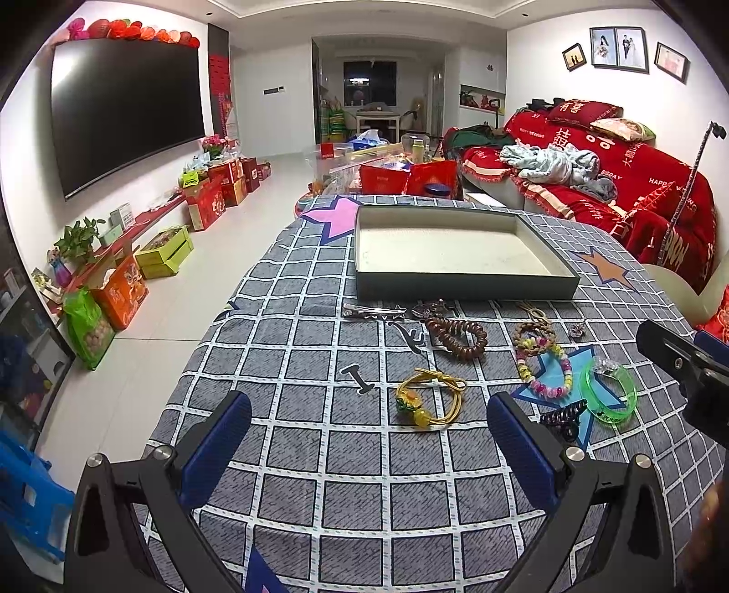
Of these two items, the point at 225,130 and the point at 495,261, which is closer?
the point at 495,261

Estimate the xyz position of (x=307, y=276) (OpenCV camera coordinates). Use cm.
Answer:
(-7.5, -4.5, 34.4)

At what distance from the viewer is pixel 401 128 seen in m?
4.93

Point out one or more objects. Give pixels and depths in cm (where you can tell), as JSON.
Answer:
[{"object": "brown bead coil", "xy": [458, 335], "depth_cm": 26.2}, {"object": "red-covered sofa", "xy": [635, 169]}, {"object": "metal hair clip", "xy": [372, 313], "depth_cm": 28.4}, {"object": "green bangle", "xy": [608, 392]}, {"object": "empty grey-green shallow box", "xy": [460, 286], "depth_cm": 29.5}, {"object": "yellow cord bracelet", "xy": [428, 402]}]

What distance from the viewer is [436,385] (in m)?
0.22

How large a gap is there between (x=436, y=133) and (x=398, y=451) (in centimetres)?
596.8

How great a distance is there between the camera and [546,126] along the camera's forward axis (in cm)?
174.1

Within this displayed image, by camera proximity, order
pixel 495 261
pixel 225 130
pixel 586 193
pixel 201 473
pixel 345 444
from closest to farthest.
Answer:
pixel 201 473 → pixel 345 444 → pixel 495 261 → pixel 586 193 → pixel 225 130

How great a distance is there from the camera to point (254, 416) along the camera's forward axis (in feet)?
0.65

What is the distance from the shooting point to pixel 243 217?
2.04m

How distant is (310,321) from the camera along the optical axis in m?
0.28

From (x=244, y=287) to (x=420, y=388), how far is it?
24.3 centimetres

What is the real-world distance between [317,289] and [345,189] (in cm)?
72.9

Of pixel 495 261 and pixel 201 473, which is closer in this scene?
pixel 201 473

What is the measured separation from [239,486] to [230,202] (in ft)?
8.78

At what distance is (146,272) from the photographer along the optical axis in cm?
136.3

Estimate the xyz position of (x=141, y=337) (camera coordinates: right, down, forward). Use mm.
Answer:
(-1079, 119, 1014)

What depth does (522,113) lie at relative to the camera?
2.09 metres
